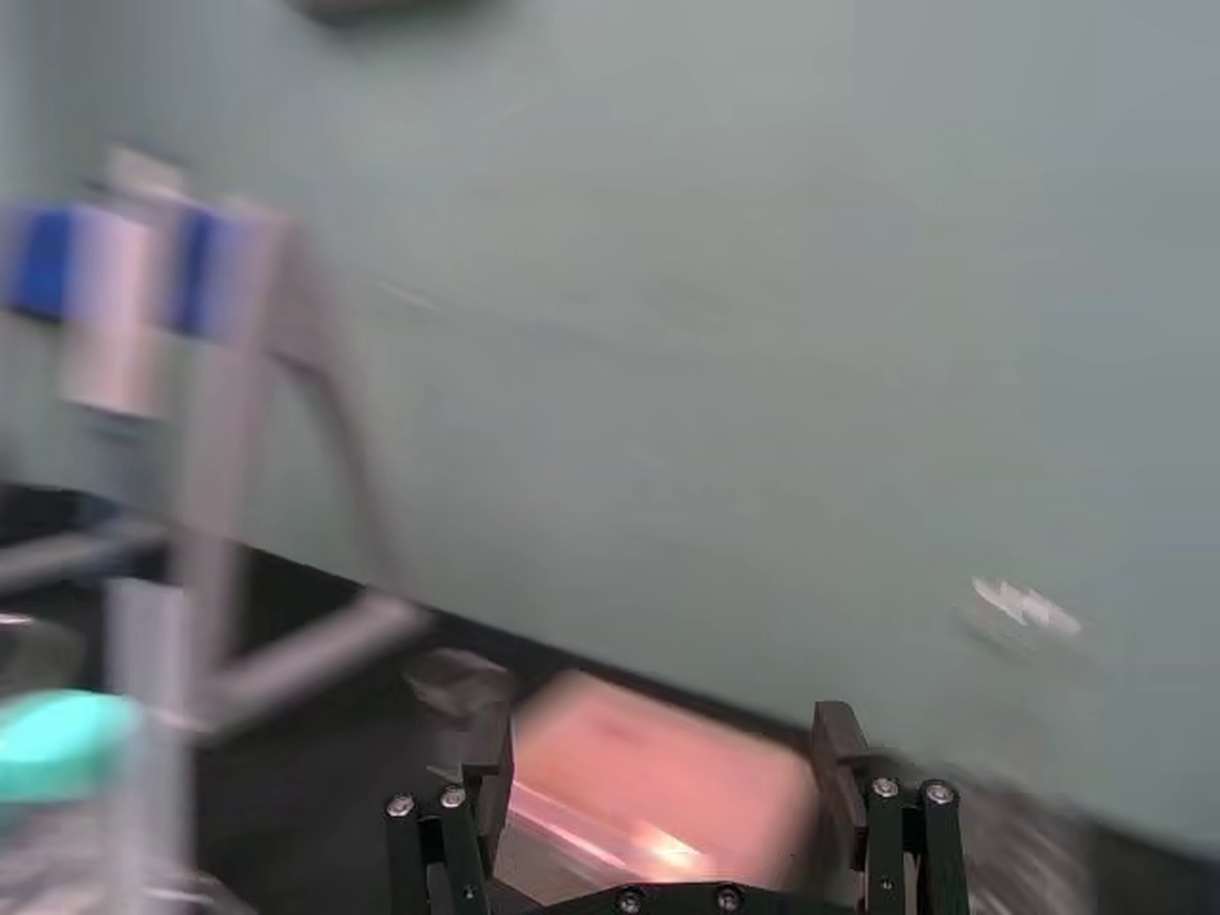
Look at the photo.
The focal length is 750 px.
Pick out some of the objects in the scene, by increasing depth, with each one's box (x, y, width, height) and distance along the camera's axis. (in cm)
teal lid container: [0, 690, 139, 118]; 20.3 cm
clear plastic bottle: [951, 581, 143, 334]; 25.1 cm
pink box: [498, 673, 318, 231]; 30.2 cm
gray metal stand: [172, 206, 257, 530]; 38.9 cm
gray metal stand: [0, 210, 166, 387]; 58.1 cm

